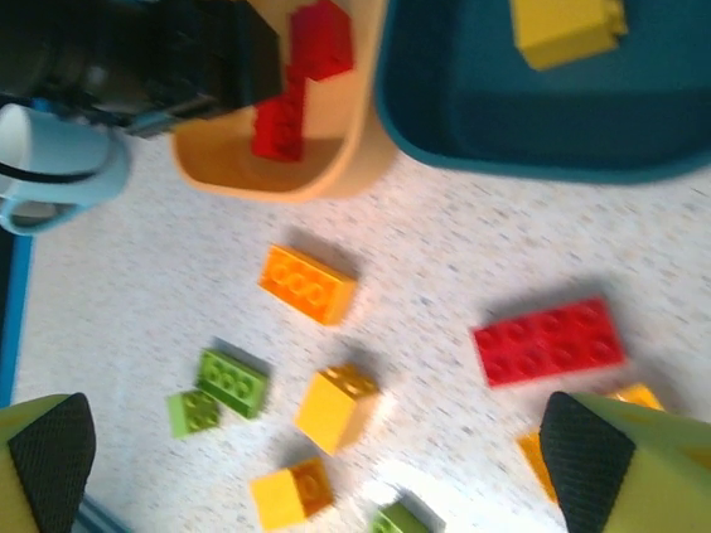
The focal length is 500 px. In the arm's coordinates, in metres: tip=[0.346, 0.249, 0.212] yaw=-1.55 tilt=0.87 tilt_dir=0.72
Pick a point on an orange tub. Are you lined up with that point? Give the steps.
Orange tub: pixel (284, 174)
Where the gripper would land if it went straight down: (544, 355)
Offset right in the picture ≈ -0.170 m
Offset up in the picture ≈ 0.124 m
Picture right, in the arm's axes = (cos(yaw), sin(yaw)) = (cos(-1.55), sin(-1.55)) = (0.021, -1.000)
Picture up, in the arm's axes = (-sin(yaw), cos(yaw)) = (1.000, 0.021)
Move = offset right × picture right + offset up × picture up = -0.170 × (0.021, -1.000) + 0.124 × (1.000, 0.021) = (0.120, 0.173) m
Goal = tip + move = (0.346, 0.249) + (0.120, 0.173) = (0.466, 0.422) m
Length of the move = √(0.120² + 0.173²) = 0.211 m
Lined up (within 0.02 m)? 0.211 ≥ 0.02, so no
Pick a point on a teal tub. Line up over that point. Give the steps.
Teal tub: pixel (497, 131)
Where the gripper would land if it went straight down: (544, 355)
Offset right in the picture ≈ -0.017 m
Offset up in the picture ≈ 0.119 m
Picture right, in the arm's axes = (cos(yaw), sin(yaw)) = (cos(-1.55), sin(-1.55)) = (0.021, -1.000)
Picture up, in the arm's axes = (-sin(yaw), cos(yaw)) = (1.000, 0.021)
Move = offset right × picture right + offset up × picture up = -0.017 × (0.021, -1.000) + 0.119 × (1.000, 0.021) = (0.119, 0.019) m
Goal = tip + move = (0.346, 0.249) + (0.119, 0.019) = (0.465, 0.268) m
Length of the move = √(0.119² + 0.019²) = 0.121 m
Already lined up (within 0.02 m)? 0.121 ≥ 0.02, so no
